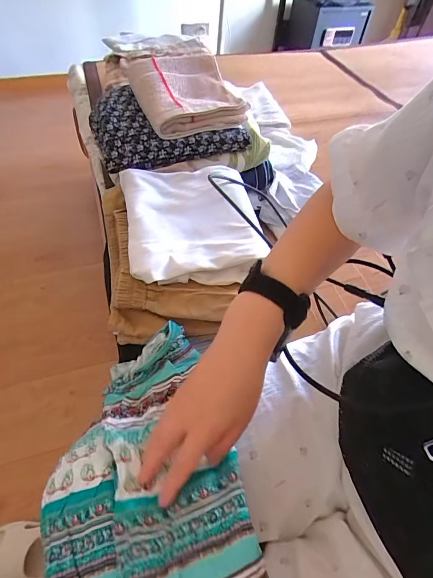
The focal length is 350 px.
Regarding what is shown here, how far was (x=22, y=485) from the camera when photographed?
0.78 meters

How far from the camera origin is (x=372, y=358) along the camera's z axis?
345 mm

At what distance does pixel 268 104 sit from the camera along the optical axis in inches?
35.92

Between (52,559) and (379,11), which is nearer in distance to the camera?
(52,559)

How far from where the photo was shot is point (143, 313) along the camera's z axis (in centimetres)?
44.8

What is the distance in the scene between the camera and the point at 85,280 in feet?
3.78

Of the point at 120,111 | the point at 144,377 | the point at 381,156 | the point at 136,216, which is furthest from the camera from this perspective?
the point at 120,111

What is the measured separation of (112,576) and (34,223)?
128.1cm

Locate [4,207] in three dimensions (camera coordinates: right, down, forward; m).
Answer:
(-0.811, -0.313, 1.292)

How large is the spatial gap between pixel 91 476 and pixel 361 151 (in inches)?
15.49

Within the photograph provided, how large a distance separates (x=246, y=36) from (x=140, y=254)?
2.54 meters

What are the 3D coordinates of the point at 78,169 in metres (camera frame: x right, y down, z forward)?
(-0.638, -0.555, 1.567)

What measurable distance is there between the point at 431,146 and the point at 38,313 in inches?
43.15

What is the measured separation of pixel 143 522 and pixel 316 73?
52.88 inches

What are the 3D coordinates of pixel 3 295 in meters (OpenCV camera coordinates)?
(-0.669, 0.019, 1.072)

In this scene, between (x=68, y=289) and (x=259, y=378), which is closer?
(x=259, y=378)

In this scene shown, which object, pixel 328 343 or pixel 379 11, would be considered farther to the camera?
pixel 379 11

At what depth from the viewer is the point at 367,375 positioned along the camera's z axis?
0.32m

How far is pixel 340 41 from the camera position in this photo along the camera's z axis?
2.01 m

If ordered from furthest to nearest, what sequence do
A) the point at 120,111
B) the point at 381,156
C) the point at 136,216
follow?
the point at 120,111 > the point at 136,216 > the point at 381,156

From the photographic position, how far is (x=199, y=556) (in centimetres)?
26.4

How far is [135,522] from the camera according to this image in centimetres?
29.8

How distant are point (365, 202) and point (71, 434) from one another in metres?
0.86
